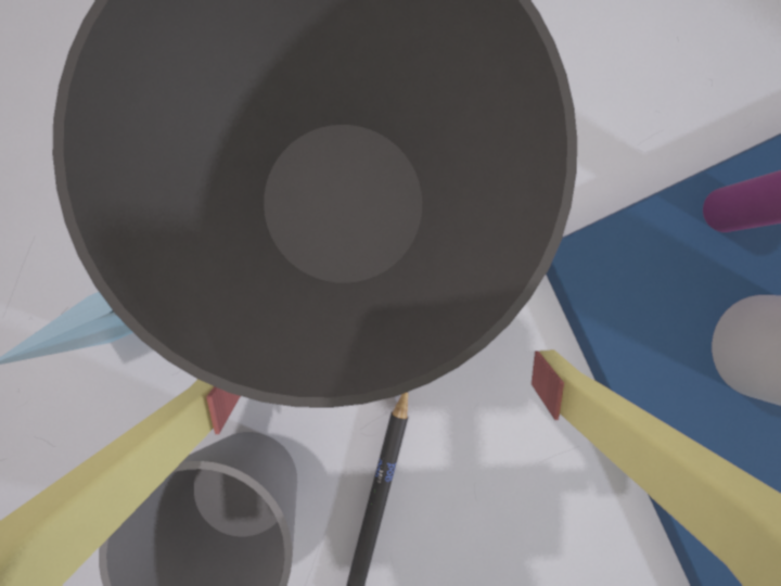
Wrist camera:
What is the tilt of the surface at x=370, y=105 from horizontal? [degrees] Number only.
57
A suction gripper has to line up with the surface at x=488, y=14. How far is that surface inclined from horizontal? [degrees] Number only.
74
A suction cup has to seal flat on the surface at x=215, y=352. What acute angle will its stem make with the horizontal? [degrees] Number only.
16
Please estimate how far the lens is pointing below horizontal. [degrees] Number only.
88
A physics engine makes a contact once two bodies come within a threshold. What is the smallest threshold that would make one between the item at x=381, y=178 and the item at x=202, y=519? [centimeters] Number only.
3.5
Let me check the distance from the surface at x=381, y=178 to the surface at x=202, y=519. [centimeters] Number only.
16.6
